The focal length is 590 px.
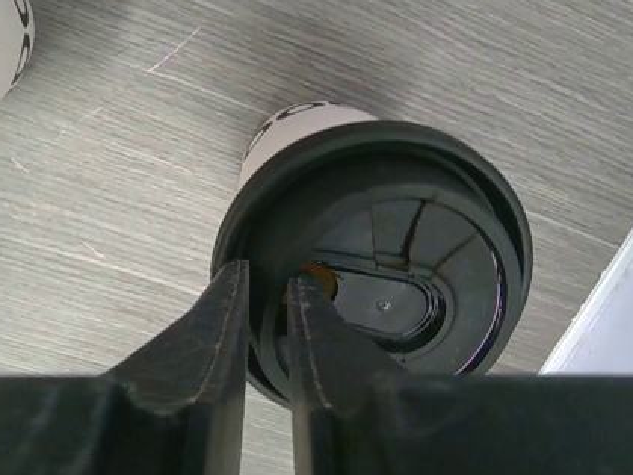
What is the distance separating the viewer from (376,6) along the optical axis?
23.9 centimetres

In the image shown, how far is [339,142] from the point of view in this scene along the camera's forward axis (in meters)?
0.145

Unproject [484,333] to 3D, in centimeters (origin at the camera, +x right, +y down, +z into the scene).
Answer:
(4.5, 2.5, 16.2)

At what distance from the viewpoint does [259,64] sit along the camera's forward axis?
0.787ft

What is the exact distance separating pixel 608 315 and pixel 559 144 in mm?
106

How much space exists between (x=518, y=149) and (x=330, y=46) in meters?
0.101

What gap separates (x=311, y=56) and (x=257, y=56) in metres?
0.023

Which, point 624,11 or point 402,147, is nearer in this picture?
point 402,147

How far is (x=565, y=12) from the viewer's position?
25.3 cm

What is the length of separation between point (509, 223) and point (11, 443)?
5.88 inches

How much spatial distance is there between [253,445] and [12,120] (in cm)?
20.3

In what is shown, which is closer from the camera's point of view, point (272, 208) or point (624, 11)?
point (272, 208)

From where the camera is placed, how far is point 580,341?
329 millimetres

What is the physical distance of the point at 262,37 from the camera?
0.236 meters

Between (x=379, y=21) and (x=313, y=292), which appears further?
(x=379, y=21)

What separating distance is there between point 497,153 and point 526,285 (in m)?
0.122

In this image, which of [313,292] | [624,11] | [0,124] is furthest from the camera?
[624,11]

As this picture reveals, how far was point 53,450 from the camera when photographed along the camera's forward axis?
3.1 cm

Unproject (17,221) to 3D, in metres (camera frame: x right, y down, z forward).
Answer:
(-0.130, -0.007, 0.249)

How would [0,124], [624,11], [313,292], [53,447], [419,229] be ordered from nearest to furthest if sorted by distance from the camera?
[53,447]
[313,292]
[419,229]
[0,124]
[624,11]

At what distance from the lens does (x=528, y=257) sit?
0.167 meters

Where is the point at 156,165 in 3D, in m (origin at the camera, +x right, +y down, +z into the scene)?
(-0.069, -0.031, 0.250)

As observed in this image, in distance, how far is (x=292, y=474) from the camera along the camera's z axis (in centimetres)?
33.3
